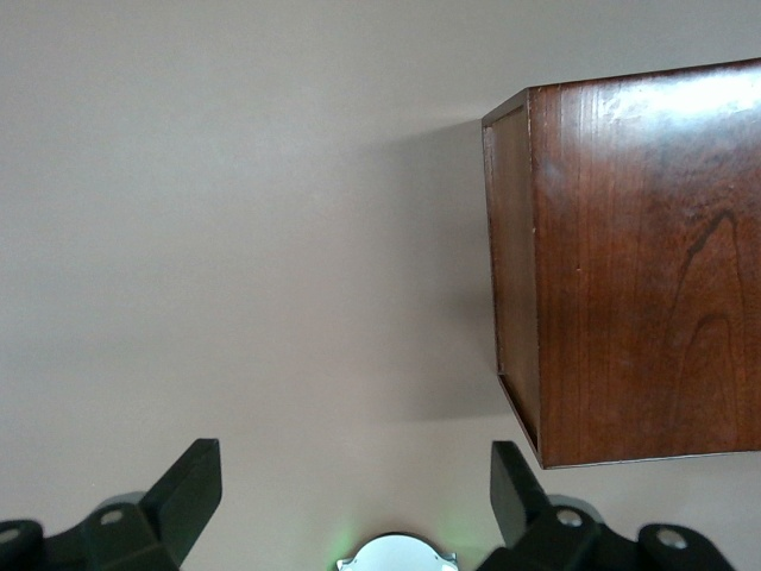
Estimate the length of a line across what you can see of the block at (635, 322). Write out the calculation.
Real size ≈ 34.0 cm
Edge pixels: (620, 77), (644, 459)
Size in pixels = sqrt((644 - 620)^2 + (459 - 77)^2) = 383 px
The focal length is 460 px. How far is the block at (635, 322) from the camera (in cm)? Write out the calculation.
Depth = focal length * real size / size in pixels = 460 * 34.0 / 383 = 40.8 cm
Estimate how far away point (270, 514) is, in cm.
70.9
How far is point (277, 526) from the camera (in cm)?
71.4
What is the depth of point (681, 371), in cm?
41.3
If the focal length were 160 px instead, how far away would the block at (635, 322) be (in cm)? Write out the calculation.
Depth = focal length * real size / size in pixels = 160 * 34.0 / 383 = 14.2 cm
